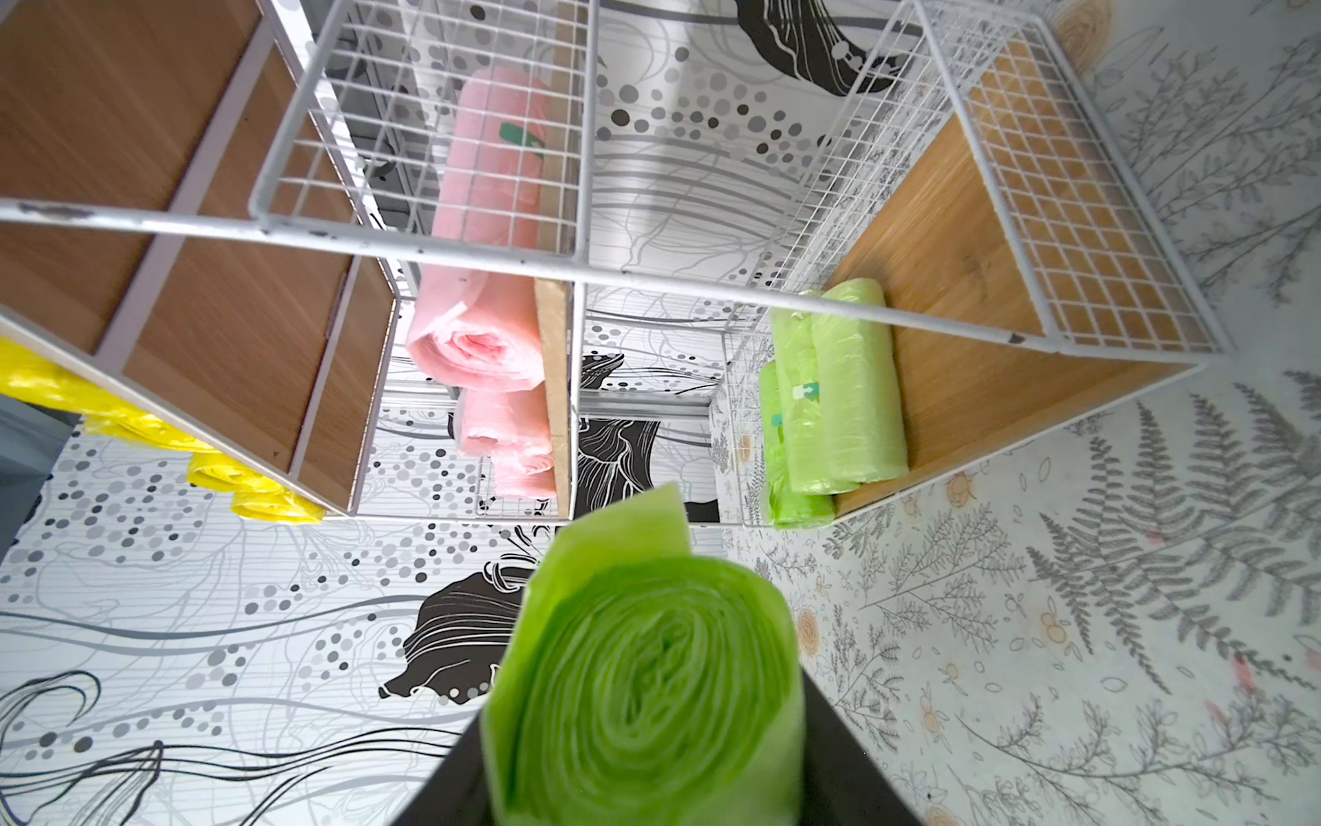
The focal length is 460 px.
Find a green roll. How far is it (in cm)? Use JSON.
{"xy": [644, 721], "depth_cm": 6.7}
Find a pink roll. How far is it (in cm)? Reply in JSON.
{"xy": [475, 334], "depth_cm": 17.7}
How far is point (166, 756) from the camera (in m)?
0.53
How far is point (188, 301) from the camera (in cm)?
19.5
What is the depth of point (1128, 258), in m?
0.20
